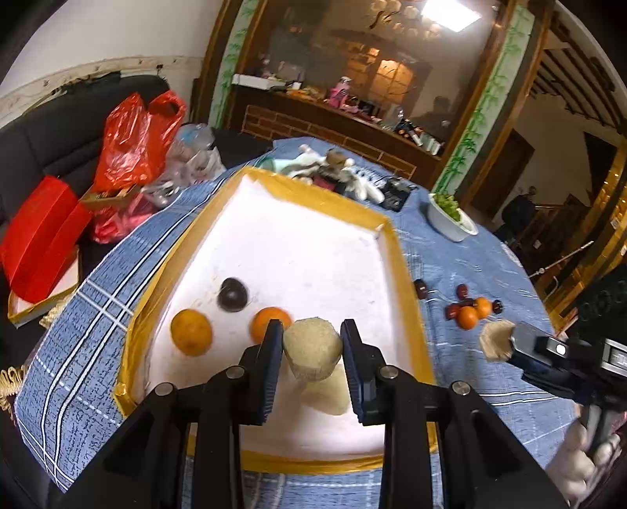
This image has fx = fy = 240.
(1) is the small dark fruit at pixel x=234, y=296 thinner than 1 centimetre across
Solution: no
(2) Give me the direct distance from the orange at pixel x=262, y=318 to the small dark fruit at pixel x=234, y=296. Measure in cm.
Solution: 3.2 centimetres or so.
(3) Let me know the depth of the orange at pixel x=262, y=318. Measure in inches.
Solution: It's about 7.0 inches away.
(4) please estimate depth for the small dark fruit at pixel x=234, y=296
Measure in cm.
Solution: Roughly 18.9 centimetres.
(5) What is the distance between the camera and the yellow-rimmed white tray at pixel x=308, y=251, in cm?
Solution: Roughly 29.2 centimetres.
